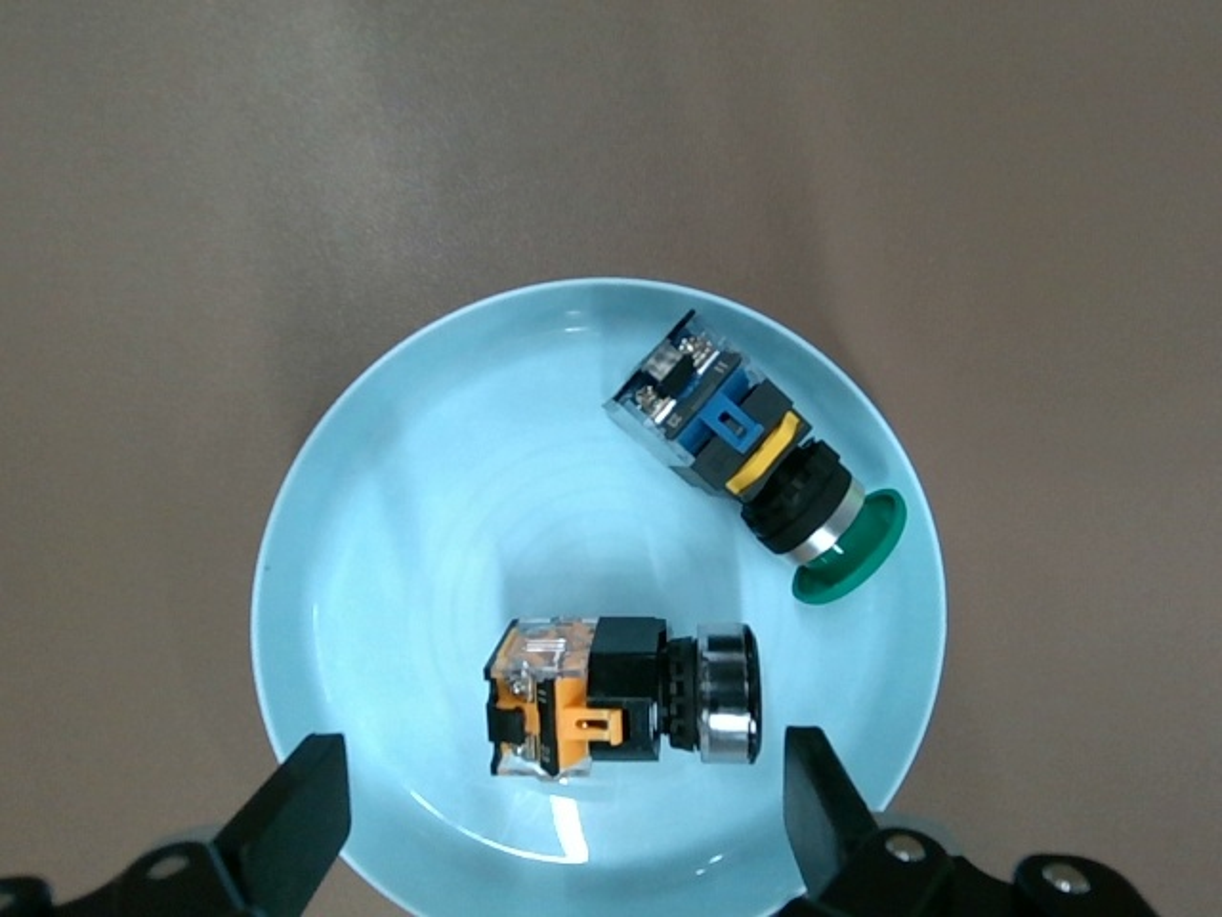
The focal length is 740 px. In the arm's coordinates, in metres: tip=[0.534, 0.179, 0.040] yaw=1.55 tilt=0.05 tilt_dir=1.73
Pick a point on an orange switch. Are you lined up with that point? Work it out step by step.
Orange switch: at (575, 698)
Spot straight below the gripper: (571, 720)
Offset right in the image ≈ 0.002 m
Offset up in the image ≈ 0.005 m
Image right, in the arm's axes = (cos(yaw), sin(yaw)) = (cos(1.55), sin(1.55)) = (0.021, 1.000)
Image up, in the arm's axes = (-sin(yaw), cos(yaw)) = (-1.000, 0.021)
Move = offset right × image right + offset up × image up = 0.002 × (0.021, 1.000) + 0.005 × (-1.000, 0.021) = (-0.005, 0.002) m
Goal = tip + move = (0.534, 0.179) + (-0.005, 0.002) = (0.529, 0.181) m
Distance to move = √((-0.005)² + 0.002²) = 0.005 m
Lined up (within 0.02 m)? 0.005 < 0.02, so yes
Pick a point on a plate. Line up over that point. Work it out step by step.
Plate: at (382, 537)
Spot straight below the gripper: (571, 720)
Offset right in the image ≈ -0.052 m
Offset up in the image ≈ 0.040 m
Image right, in the arm's axes = (cos(yaw), sin(yaw)) = (cos(1.55), sin(1.55)) = (0.021, 1.000)
Image up, in the arm's axes = (-sin(yaw), cos(yaw)) = (-1.000, 0.021)
Move = offset right × image right + offset up × image up = -0.052 × (0.021, 1.000) + 0.040 × (-1.000, 0.021) = (-0.041, -0.051) m
Goal = tip + move = (0.534, 0.179) + (-0.041, -0.051) = (0.493, 0.128) m
Distance to move = √((-0.041)² + (-0.051)²) = 0.065 m
Lined up already (within 0.02 m)? 0.065 ≥ 0.02, so no
